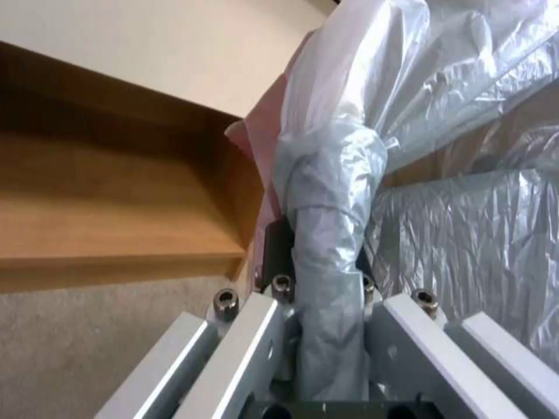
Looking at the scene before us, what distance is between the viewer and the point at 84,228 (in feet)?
1.395

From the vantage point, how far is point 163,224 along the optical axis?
1.659 ft

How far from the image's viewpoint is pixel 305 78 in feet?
0.418

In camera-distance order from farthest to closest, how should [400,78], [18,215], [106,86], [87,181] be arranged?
[106,86]
[87,181]
[18,215]
[400,78]

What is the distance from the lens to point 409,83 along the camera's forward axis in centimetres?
13.0

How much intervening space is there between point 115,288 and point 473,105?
0.504 m

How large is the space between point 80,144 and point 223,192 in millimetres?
271

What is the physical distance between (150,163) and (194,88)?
11.77 inches

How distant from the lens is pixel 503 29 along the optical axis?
0.133 m

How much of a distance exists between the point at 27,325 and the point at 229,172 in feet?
1.228

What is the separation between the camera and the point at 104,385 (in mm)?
384

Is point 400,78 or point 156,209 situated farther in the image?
point 156,209

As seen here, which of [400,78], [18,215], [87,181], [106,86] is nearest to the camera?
[400,78]

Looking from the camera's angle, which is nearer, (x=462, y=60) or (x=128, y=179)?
(x=462, y=60)

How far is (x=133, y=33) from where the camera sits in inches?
10.68

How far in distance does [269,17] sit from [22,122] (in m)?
0.453

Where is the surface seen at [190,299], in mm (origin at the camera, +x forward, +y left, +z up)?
(522, 163, -123)

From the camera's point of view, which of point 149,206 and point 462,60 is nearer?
point 462,60

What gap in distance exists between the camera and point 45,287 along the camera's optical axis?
0.409 meters

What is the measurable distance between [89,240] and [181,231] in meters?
0.142

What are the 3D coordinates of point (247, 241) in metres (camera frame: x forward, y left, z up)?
(0.564, 0.063, -0.047)

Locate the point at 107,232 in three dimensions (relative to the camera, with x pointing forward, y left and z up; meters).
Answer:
(0.441, 0.265, -0.026)

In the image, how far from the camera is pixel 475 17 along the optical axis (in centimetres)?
13.1
